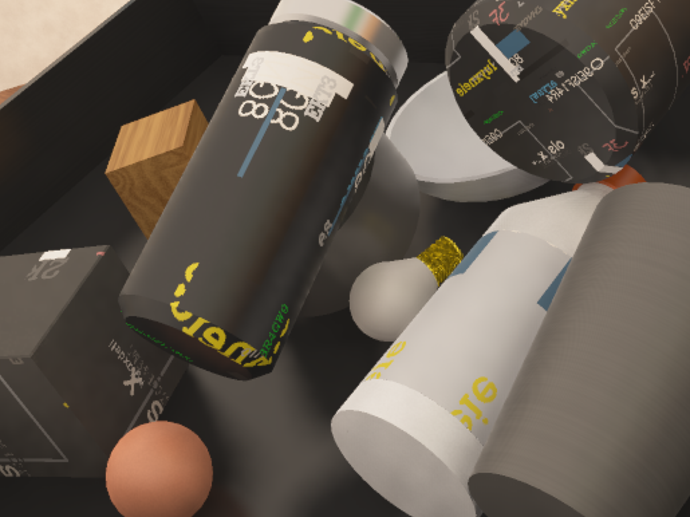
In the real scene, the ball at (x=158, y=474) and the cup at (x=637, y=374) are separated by 0.201 m, point to point.
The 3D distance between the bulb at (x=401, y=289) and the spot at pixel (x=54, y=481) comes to 0.186 m.
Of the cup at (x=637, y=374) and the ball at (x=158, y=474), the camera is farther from the ball.
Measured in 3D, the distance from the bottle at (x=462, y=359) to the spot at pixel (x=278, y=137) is 0.114 m.
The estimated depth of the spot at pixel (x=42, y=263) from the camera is 0.534 m.
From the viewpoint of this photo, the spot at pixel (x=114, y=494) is 0.465 m away.
